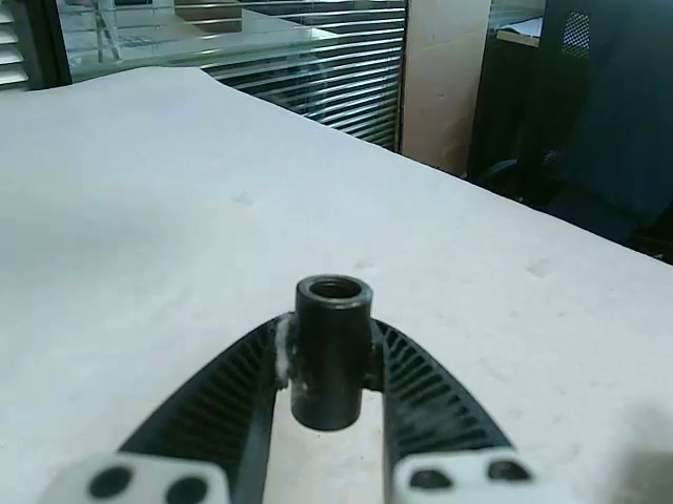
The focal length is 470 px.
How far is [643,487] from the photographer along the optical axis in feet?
0.778

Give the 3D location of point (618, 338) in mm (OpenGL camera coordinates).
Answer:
(187, -59, -328)

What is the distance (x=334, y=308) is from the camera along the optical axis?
119 mm

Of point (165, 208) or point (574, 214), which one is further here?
point (574, 214)

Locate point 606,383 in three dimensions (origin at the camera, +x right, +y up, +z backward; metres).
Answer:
(0.159, -0.081, -0.292)

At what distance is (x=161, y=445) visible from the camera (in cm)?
8.4

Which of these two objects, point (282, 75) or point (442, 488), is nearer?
point (442, 488)

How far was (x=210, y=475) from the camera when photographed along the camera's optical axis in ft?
0.242

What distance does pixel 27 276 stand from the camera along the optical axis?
0.990ft

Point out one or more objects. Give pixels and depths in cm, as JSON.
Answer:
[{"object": "black sleeve", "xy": [331, 350], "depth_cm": 12.1}]

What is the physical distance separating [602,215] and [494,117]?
134.1 centimetres

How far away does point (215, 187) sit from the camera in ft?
1.398

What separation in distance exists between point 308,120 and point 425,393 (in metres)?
0.532

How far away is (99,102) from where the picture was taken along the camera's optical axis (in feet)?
1.819

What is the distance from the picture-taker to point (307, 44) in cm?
94.0

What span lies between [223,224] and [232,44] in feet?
1.888

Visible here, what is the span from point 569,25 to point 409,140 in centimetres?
83.9

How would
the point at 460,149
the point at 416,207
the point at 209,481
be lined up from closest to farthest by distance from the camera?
the point at 209,481, the point at 416,207, the point at 460,149
